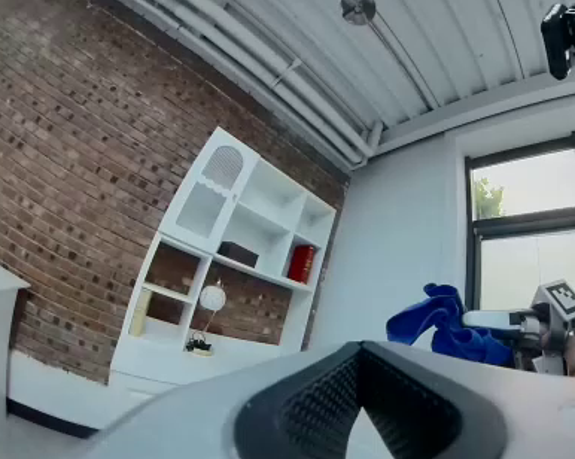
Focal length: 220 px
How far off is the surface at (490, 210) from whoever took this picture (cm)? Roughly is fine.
~119 cm
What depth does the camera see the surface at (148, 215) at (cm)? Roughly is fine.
~136 cm
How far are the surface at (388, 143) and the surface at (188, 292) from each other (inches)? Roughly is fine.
~79 in
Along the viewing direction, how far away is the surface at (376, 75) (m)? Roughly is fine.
~1.56 m
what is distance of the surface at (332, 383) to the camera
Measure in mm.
~78 mm
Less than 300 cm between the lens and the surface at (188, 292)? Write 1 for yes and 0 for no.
1
